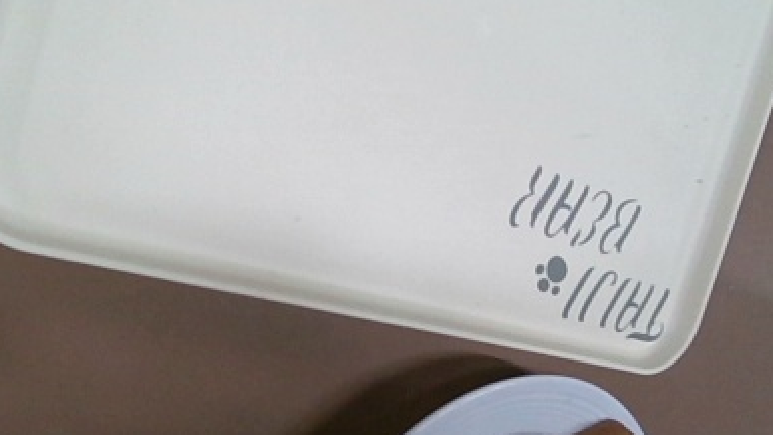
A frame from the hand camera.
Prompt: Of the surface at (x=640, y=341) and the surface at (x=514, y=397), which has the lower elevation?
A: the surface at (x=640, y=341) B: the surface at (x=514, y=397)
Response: A

